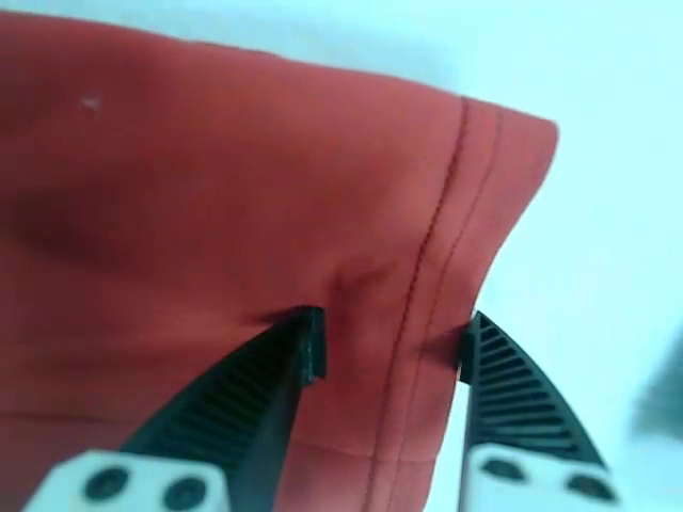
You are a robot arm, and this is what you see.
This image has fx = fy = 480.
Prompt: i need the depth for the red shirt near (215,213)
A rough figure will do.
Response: 12 centimetres

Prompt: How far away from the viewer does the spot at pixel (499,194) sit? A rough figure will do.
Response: 11 centimetres

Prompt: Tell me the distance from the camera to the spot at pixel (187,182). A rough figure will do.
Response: 11 centimetres

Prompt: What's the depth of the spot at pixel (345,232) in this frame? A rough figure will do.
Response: 12 centimetres

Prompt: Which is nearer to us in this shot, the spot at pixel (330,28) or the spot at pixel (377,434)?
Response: the spot at pixel (330,28)

